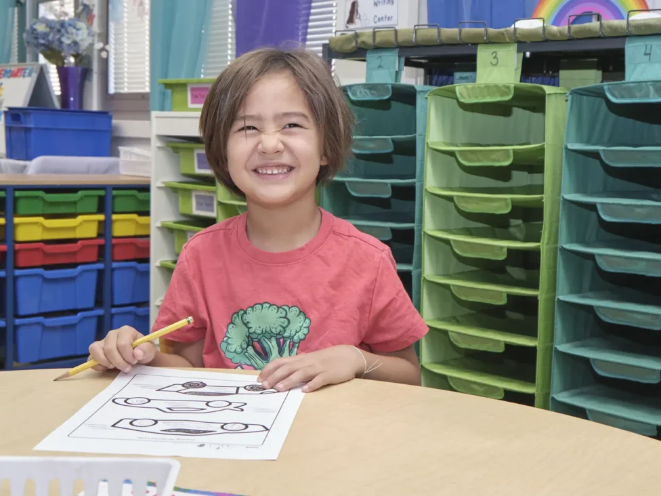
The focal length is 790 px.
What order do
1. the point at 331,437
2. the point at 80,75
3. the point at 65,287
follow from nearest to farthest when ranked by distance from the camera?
the point at 331,437 < the point at 65,287 < the point at 80,75

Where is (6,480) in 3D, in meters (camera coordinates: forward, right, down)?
(0.48, -0.20, 0.14)

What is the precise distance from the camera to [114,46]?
3.93m

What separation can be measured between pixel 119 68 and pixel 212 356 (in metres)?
3.15

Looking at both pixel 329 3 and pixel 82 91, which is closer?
pixel 329 3

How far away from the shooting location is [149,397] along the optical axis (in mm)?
788

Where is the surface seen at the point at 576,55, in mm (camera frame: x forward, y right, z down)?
(1831, 568, -444)

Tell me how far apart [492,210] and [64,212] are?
153cm

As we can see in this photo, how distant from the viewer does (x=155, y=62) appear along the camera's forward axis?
312 centimetres

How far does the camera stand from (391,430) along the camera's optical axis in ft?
2.26

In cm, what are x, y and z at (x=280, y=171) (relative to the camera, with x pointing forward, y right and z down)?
(106, -7, -10)

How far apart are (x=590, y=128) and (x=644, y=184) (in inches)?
8.4

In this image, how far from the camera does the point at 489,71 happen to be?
1.72m

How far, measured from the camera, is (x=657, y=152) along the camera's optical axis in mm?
1435

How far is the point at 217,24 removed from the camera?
10.7ft

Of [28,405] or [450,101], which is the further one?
[450,101]

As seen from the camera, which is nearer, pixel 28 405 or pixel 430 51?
pixel 28 405

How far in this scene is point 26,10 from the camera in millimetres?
4388

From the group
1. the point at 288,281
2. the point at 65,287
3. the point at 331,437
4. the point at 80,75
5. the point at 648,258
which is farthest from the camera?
the point at 80,75

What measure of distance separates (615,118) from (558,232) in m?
0.29

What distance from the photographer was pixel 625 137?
65.5 inches

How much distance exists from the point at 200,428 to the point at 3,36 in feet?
13.6

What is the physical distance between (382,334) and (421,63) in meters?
1.18
